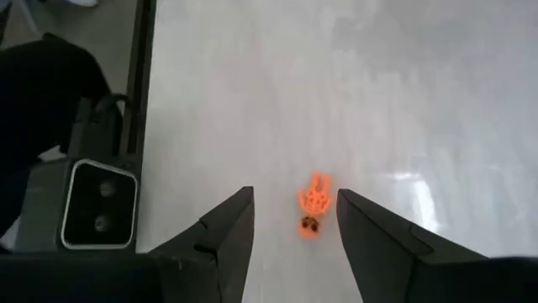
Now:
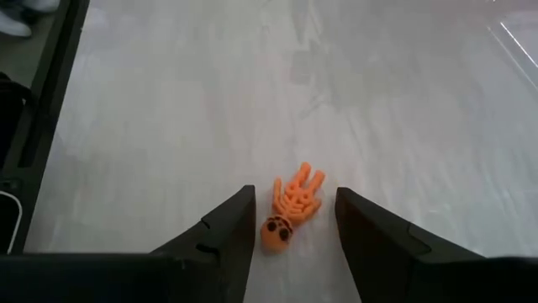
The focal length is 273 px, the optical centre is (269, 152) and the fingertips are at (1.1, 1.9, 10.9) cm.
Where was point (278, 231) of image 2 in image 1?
[310, 227]
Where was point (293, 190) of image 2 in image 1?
[312, 194]
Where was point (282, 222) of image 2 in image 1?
[311, 220]
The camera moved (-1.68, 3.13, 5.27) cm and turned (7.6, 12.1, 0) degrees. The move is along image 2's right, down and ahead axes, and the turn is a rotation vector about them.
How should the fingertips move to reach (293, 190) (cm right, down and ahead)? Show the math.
Same point in image 1: (312, 194)
Lens distortion: small
Corrected for the turn = (312, 194) rotated by (-7.6, -12.1, 0) degrees = (254, 232)
Disparity in y = 232 - 190 = 42 px
Pixels from centre = 232 - 152 = 80 px
Depth = (focal length × move down - pixels from centre × move ahead) / disparity = (273 × 3.13 - 80 × 5.27) / 42 = (854.49 - 421.6) / 42 = 432.89 / 42 = 10.3 cm
Right of the camera = (x - centre x) × depth / focal length = (293 - 269) × 10.3 / 273 = 0.9 cm
Down from the camera = (y - centre y) × depth / focal length = (190 - 152) × 10.3 / 273 = 1.4 cm
Offset = (right, down, depth) - fingertips = (0.9, 1.4, 10.3) - (1.1, 1.9, 10.9) = (-0.2, -0.5, -0.6) cm
Would the fingertips close on that exact spot? yes
